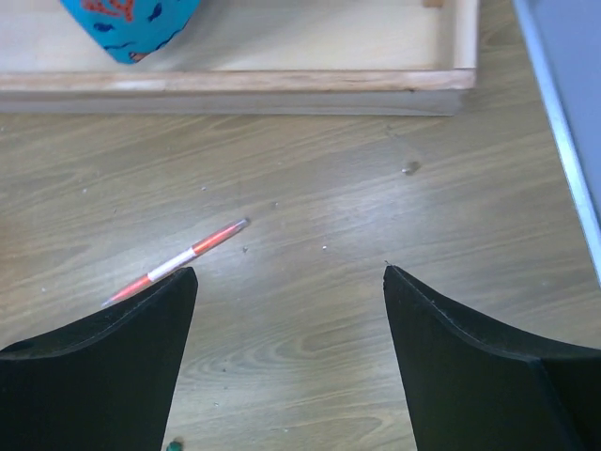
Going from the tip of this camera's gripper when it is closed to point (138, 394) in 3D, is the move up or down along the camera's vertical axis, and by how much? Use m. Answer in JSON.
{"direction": "down", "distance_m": 0.025}

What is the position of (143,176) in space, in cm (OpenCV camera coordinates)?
(-15.2, -4.9, 34.8)

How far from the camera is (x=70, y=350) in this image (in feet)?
0.23

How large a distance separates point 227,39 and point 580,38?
0.31 meters

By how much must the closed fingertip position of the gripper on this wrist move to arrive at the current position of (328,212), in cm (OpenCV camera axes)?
(2.8, -3.3, 17.6)

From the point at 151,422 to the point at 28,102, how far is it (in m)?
0.36

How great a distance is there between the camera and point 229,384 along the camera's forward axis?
0.33m

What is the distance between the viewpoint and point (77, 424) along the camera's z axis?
71 millimetres

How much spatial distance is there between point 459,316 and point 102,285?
0.34 m

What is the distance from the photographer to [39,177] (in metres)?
0.36

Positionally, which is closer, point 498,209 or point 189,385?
point 498,209

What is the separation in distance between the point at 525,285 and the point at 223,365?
26.6cm

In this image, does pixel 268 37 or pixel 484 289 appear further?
pixel 268 37

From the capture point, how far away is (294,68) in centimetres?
33.3

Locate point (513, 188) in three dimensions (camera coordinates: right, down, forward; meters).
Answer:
(0.177, -0.033, 0.308)

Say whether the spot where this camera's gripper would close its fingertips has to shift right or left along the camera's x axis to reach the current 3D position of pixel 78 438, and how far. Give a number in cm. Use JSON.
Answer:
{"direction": "left", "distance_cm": 3.9}

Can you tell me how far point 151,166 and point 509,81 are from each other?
13.00 inches

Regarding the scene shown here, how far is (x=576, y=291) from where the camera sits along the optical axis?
0.974 feet

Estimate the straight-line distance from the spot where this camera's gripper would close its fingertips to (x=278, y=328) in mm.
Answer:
188

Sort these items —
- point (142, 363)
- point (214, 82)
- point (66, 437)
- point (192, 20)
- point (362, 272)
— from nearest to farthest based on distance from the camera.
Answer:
point (66, 437) < point (142, 363) < point (214, 82) < point (362, 272) < point (192, 20)

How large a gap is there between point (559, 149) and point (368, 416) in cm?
27.6

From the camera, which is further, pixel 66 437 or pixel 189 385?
pixel 189 385

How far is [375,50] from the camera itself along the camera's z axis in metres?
0.33

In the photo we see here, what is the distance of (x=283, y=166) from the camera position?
13.11 inches

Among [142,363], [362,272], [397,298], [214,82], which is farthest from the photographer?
[362,272]

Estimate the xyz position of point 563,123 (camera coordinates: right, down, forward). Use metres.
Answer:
(0.224, -0.089, 0.312)

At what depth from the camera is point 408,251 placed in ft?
1.03
